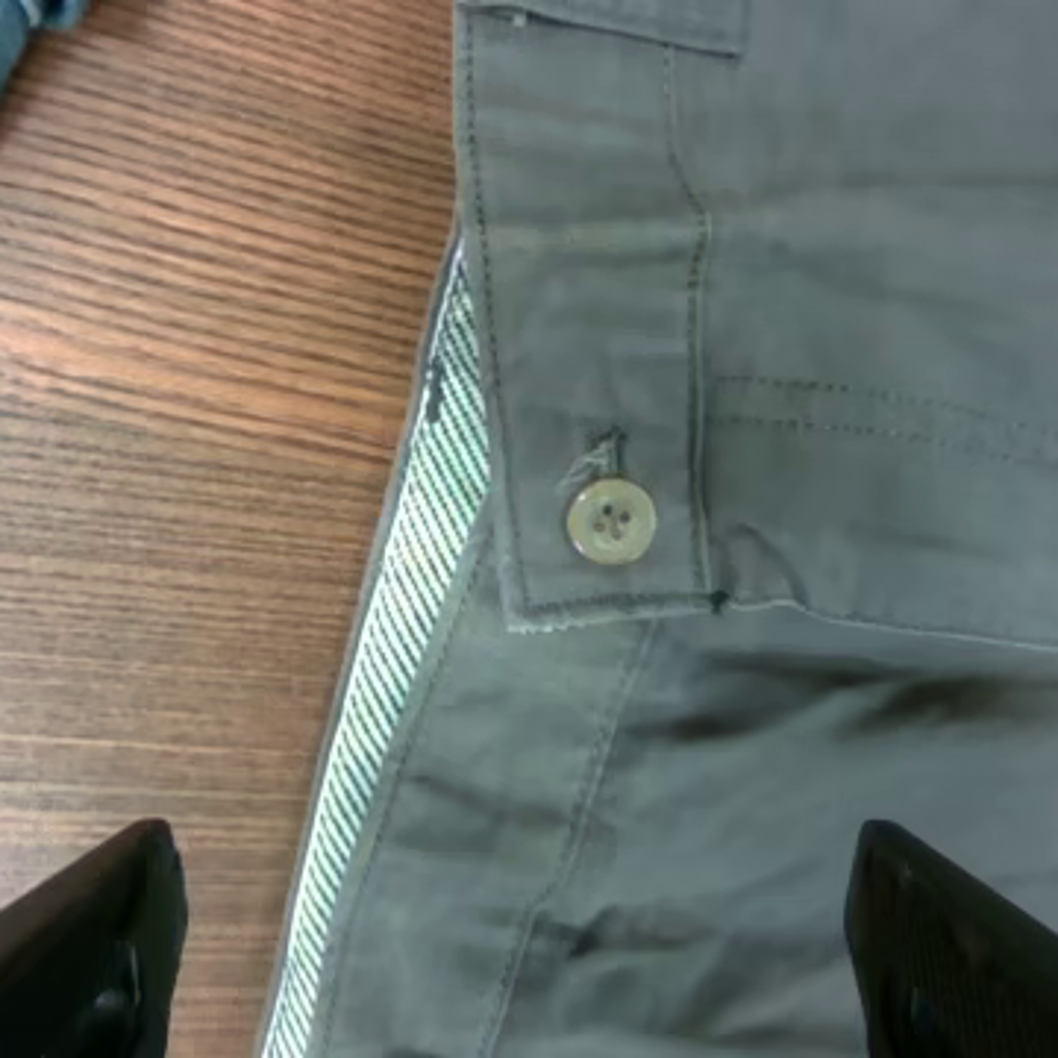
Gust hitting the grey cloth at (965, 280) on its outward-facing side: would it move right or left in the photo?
left

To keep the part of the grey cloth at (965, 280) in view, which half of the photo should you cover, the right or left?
left

